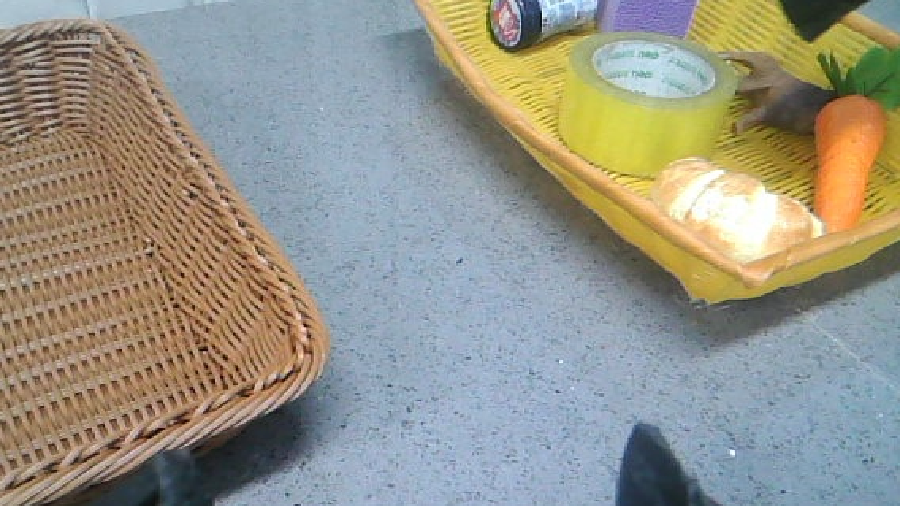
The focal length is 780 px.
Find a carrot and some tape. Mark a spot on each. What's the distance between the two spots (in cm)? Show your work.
Carrot: pixel (842, 146), depth ≈ 48.7 cm
Tape: pixel (648, 102), depth ≈ 48.5 cm
Difference across the image ≈ 12.3 cm
Depth difference = 48.7 − 48.5 = 0.2 cm
Distance = √(difference across the image² + depth difference²) = √(12.3² + 0.2²) = 12.3 cm
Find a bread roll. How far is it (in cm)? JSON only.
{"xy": [732, 210], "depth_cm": 40.8}
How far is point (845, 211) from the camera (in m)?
0.458
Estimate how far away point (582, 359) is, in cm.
40.7
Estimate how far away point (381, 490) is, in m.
0.344
